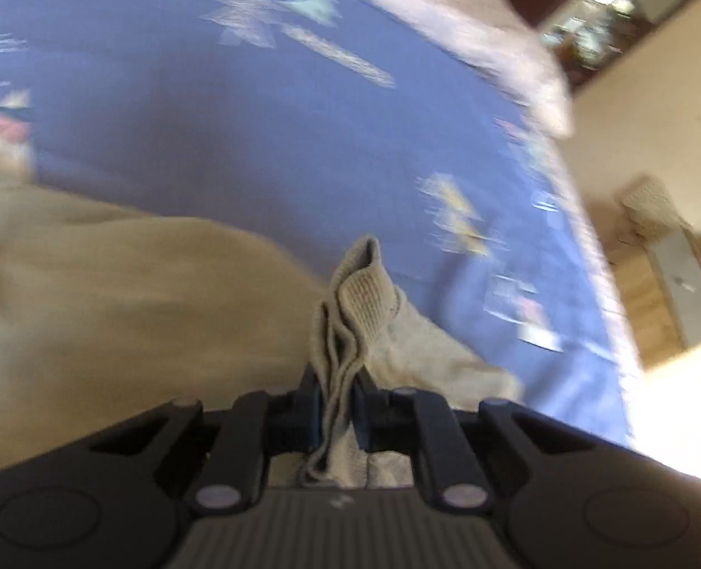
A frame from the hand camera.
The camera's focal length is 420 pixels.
Which of these is closer to the viewer: pixel (189, 111) or pixel (131, 401)?
(A) pixel (131, 401)
(B) pixel (189, 111)
(A)
How much more remote from the camera is pixel (362, 104) than pixel (7, 386)?
(A) 0.621 m
(B) 0.343 m
(C) 0.190 m
(B)
Give me the direct distance from pixel (217, 232) to pixel (317, 201).
(A) 0.236 m
(B) 0.141 m
(C) 0.085 m
(B)
Give me the range from the camera to pixel (607, 161).
(A) 2.206 m
(B) 1.574 m
(C) 3.092 m
(D) 1.123 m
(B)
Is the distance from the camera to pixel (217, 232) smaller than the distance from the camera to pixel (317, 201)?
(A) No
(B) Yes
(B)
Kindly provide the distance between pixel (7, 386) and pixel (131, 401).
(A) 0.058 m
(B) 0.110 m
(A)
Pixel (189, 111) from pixel (607, 161), distance?
(A) 1.866 m
(B) 1.182 m
(A)
